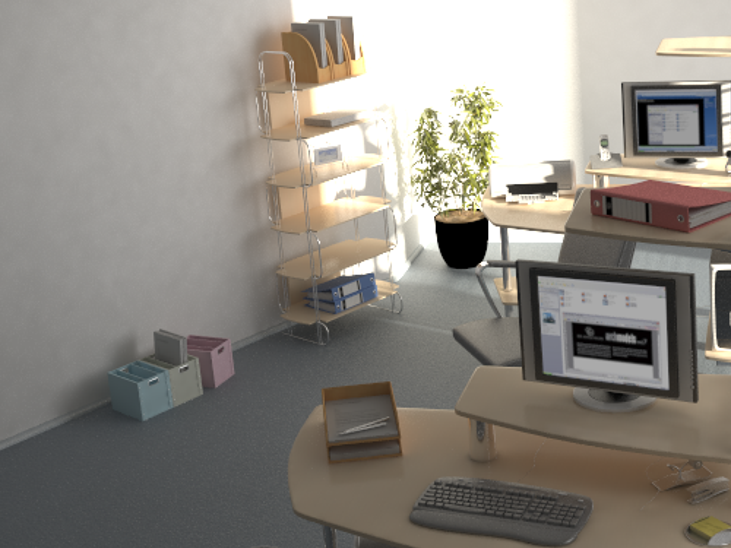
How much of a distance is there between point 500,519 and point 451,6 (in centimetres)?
504

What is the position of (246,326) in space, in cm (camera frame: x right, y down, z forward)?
(-64, 28, 703)

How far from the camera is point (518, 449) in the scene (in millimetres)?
3935

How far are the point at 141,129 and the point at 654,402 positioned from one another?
11.0 ft

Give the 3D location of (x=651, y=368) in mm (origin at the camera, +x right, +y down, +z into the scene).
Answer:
(801, 264, 3682)

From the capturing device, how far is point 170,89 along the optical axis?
21.0ft

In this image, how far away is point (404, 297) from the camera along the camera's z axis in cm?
753

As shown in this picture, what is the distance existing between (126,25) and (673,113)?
8.72ft

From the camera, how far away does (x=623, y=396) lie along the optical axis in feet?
12.5

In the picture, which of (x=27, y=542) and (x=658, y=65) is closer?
(x=27, y=542)

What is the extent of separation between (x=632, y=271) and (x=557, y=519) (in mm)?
710

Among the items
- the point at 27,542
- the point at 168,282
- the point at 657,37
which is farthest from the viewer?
the point at 657,37

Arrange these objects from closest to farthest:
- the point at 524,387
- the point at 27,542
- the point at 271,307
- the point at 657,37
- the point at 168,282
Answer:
the point at 524,387, the point at 27,542, the point at 168,282, the point at 271,307, the point at 657,37

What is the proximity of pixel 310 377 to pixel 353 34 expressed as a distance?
1807 mm

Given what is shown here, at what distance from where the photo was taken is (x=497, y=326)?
5429 millimetres

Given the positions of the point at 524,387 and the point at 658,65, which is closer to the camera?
the point at 524,387

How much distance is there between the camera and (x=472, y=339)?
17.5 ft

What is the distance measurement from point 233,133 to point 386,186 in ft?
4.14

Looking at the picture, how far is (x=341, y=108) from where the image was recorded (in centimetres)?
705

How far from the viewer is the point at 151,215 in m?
6.45

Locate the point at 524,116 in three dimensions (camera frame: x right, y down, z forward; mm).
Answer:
(992, -989, 8083)

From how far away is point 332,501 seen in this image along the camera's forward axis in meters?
3.72

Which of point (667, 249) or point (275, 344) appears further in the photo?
point (667, 249)
